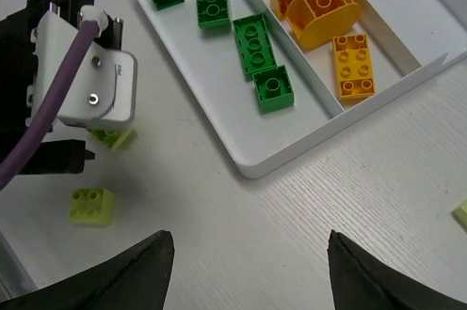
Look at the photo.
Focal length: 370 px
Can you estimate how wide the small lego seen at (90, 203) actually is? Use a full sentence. To grasp the small lego seen at (90, 203), the gripper must open about 35 millimeters.
